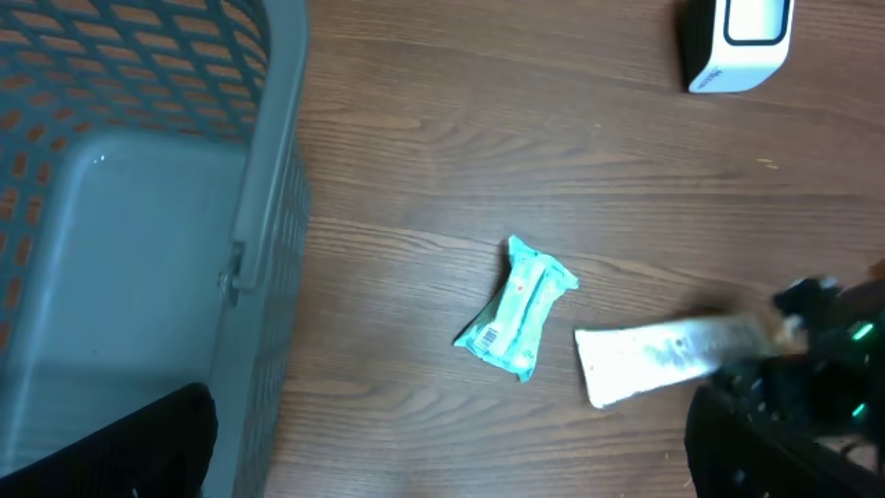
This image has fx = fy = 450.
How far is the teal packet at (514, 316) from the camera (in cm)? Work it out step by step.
Real size ≈ 12.2 cm
Edges: (490, 363), (547, 256)
Size in the image = √((547 - 490)² + (363 - 256)²) = 121 px
Depth = focal length · real size / size in the image = 450 · 12.2 / 121 = 45.4 cm
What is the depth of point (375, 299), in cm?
46.2
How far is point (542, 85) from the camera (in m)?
0.51
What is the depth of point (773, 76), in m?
0.54
